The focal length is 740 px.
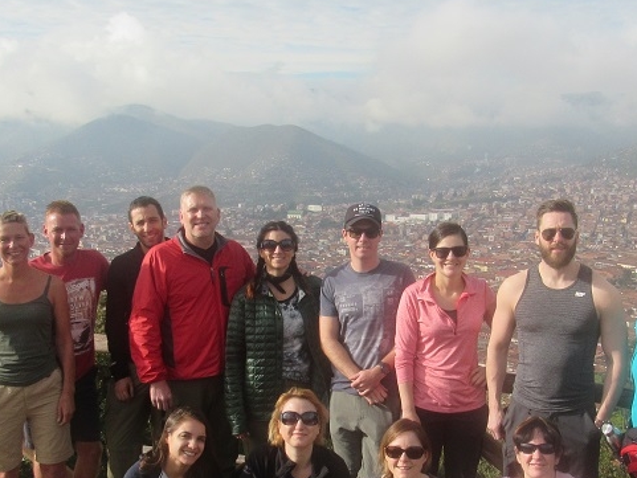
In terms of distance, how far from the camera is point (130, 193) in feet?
147

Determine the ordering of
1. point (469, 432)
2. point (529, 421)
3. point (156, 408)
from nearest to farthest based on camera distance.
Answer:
point (529, 421) < point (469, 432) < point (156, 408)

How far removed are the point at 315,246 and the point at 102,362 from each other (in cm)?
827

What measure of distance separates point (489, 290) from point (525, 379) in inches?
21.7

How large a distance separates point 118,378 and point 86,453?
1.92 ft

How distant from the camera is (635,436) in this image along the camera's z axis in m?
2.99

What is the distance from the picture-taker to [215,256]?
423 centimetres

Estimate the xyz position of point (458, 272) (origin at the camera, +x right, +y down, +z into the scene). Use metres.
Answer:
(0.69, 0.16, 3.56)

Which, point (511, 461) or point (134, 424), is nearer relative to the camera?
point (511, 461)

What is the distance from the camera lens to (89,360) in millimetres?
4459

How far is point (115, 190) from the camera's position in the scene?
4914 cm

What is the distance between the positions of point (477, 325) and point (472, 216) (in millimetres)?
26953

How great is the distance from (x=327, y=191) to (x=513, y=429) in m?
42.2

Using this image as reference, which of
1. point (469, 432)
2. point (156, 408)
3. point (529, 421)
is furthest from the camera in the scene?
point (156, 408)

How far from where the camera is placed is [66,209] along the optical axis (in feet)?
14.5

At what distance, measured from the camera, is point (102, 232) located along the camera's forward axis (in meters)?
24.0

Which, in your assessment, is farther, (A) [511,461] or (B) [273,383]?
(B) [273,383]

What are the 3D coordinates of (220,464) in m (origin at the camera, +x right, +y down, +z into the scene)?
(-0.52, 1.21, 3.97)

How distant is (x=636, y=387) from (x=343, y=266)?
5.27ft

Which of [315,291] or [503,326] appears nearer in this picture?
[503,326]

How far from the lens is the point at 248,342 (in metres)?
4.02

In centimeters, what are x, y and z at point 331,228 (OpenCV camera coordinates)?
(38, -25, 1944)

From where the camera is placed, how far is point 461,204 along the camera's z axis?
38.6 m
